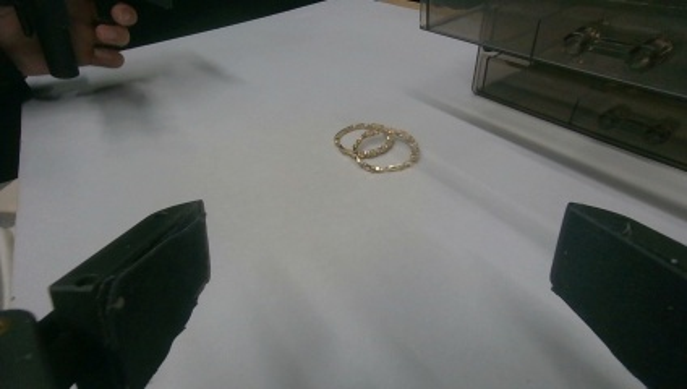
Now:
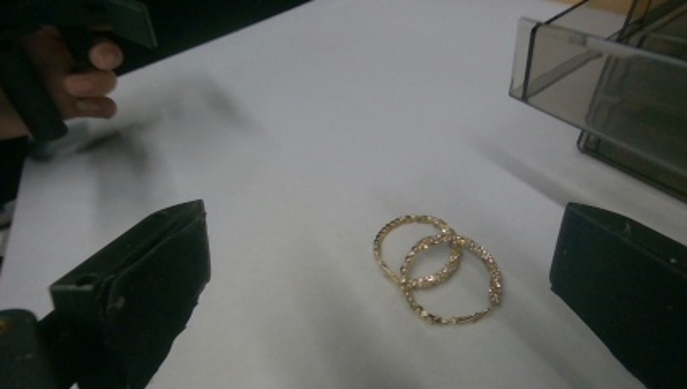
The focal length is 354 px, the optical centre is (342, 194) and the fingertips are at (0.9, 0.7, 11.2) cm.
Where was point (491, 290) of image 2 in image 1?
[411, 154]
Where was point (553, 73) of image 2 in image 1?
[447, 17]
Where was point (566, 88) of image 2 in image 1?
[458, 24]
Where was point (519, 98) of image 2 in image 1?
[425, 28]
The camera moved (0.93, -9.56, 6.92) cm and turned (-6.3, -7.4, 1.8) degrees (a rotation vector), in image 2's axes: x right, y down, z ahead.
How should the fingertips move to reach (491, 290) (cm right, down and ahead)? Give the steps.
Same point in image 1: (411, 154)
Lens distortion: small
Without the rotation = (411, 154) rotated by (6.3, 7.4, -1.8) degrees = (460, 109)
Disparity in y = 109 - 290 = -181 px
Pixels from centre = 109 - 194 = -85 px
Depth = (focal length × move down - pixels from centre × move ahead) / disparity = (354 × (-9.56) - (-85) × 6.92) / (-181) = (-3384.24 - (-588.2)) / (-181) = -2796.04 / (-181) = 15.4 cm
Right of the camera = (x - centre x) × depth / focal length = (491 - 342) × 15.4 / 354 = 6.5 cm
Down from the camera = (y - centre y) × depth / focal length = (290 - 194) × 15.4 / 354 = 4.2 cm
From the fingertips = (right, down, depth) - fingertips = (6.5, 4.2, 15.4) - (0.9, 0.7, 11.2) = (5.6, 3.5, 4.2) cm
Between the fingers? no
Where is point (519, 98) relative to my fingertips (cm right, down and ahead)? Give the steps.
Same point in image 1: (425, 28)
Lens distortion: small
Without the rotation = (425, 28) rotated by (6.3, 7.4, -1.8) degrees = (476, -34)
Disparity in y = -34 - 98 = -132 px
Pixels from centre = -34 - 194 = -228 px
Depth = (focal length × move down - pixels from centre × move ahead) / disparity = (354 × (-9.56) - (-228) × 6.92) / (-132) = (-3384.24 - (-1577.76)) / (-132) = -1806.48 / (-132) = 13.7 cm
Right of the camera = (x - centre x) × depth / focal length = (519 - 342) × 13.7 / 354 = 6.9 cm
Down from the camera = (y - centre y) × depth / focal length = (98 - 194) × 13.7 / 354 = -3.7 cm
From the fingertips = (right, down, depth) - fingertips = (6.9, -3.7, 13.7) - (0.9, 0.7, 11.2) = (6.0, -4.4, 2.5) cm
Between the fingers? no
